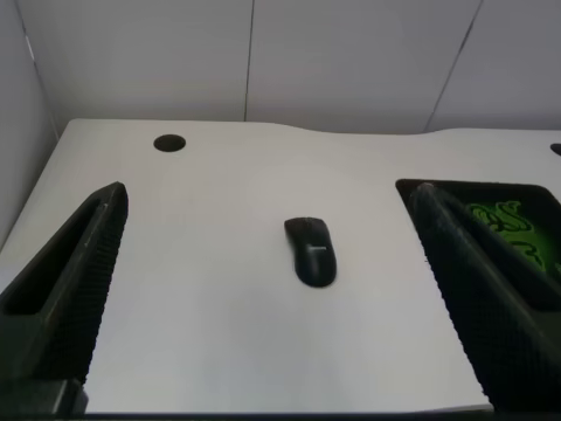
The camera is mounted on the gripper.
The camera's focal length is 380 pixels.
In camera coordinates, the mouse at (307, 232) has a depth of 0.508 m.
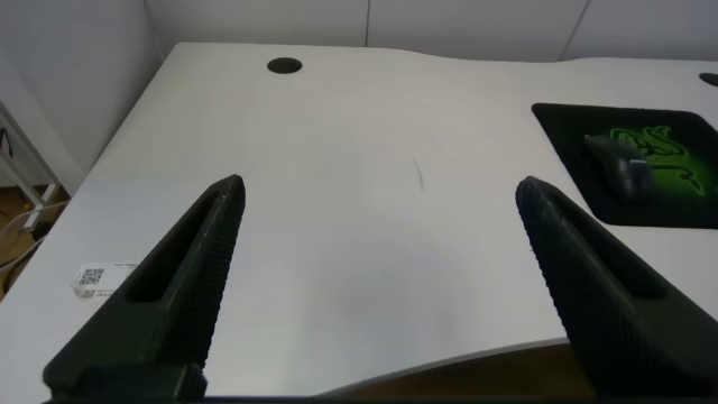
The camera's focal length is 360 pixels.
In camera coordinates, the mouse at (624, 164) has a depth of 0.431 m.
